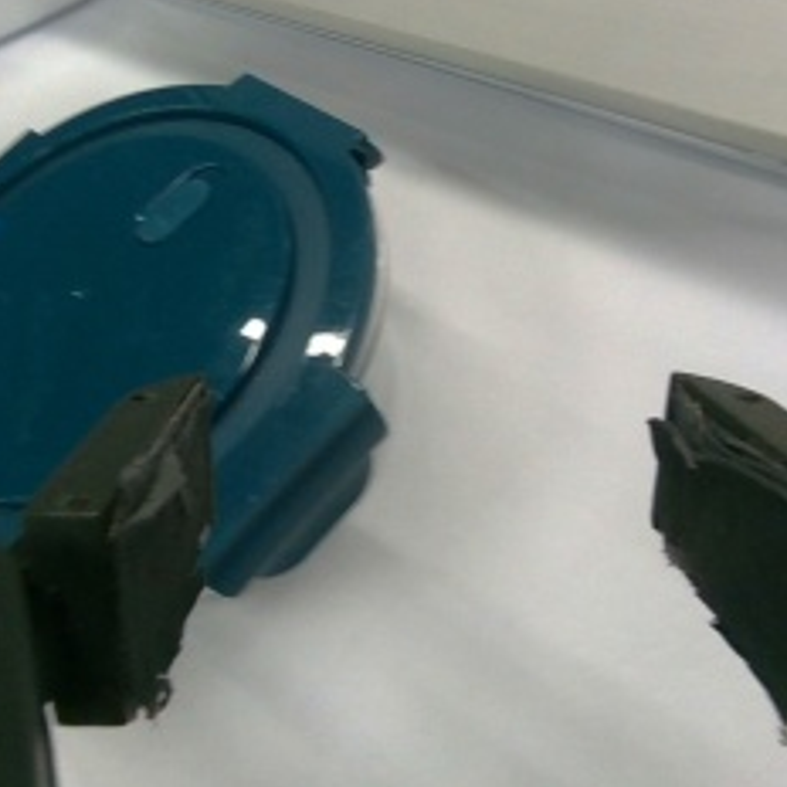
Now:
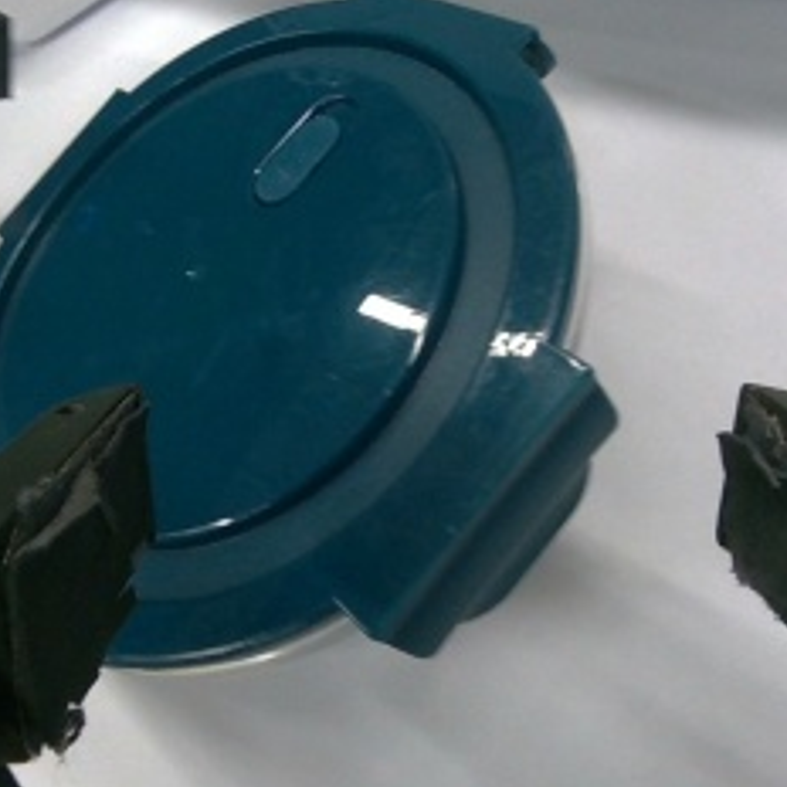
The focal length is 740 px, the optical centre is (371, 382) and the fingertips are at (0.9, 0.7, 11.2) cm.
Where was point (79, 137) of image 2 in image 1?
out of view
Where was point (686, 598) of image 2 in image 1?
[457, 585]
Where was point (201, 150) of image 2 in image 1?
[95, 193]
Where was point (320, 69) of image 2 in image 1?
[200, 140]
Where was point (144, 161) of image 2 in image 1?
[45, 195]
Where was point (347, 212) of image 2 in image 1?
[207, 257]
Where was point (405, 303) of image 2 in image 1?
[241, 332]
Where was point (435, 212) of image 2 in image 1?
[273, 264]
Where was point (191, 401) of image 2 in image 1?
[67, 396]
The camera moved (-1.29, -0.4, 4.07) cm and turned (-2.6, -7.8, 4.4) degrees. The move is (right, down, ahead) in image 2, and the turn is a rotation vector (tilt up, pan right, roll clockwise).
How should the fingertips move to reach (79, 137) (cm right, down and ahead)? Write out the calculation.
In image 1: out of view, so can't triangulate
Depth by eye ≈ 18.6 cm
Right of the camera = (x − centre x) × depth / focal length = (79 − 371) × 18.6 / 740 = -7.3 cm
Down from the camera = (y − centre y) × depth / focal length = (137 − 382) × 18.6 / 740 = -6.2 cm
From the fingertips = (right, down, depth) − fingertips = (-7.3, -6.2, 18.6) − (0.9, 0.7, 11.2) = (-8.2, -6.9, 7.4) cm
Between the fingers? no
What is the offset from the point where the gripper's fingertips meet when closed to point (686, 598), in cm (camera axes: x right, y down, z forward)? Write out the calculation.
In image 1: (457, 585)
Lens distortion: small
Corrected for the turn = (457, 585) rotated by (2.6, 7.8, -4.4) degrees = (574, 543)
Shift in x = 574 − 686 = -112 px
Pixels from centre = 574 − 371 = 203 px
Depth = (focal length × move right − pixels from centre × move ahead) / shift = (740 × (-1.29) − 203 × 4.07) / (-112) = (-954.6 − 826.21) / (-112) = -1780.81 / (-112) = 15.9 cm
Right of the camera = (x − centre x) × depth / focal length = (686 − 371) × 15.9 / 740 = 6.8 cm
Down from the camera = (y − centre y) × depth / focal length = (598 − 382) × 15.9 / 740 = 4.6 cm
From the fingertips = (right, down, depth) − fingertips = (6.8, 4.6, 15.9) − (0.9, 0.7, 11.2) = (5.9, 3.9, 4.7) cm
Between the fingers? no
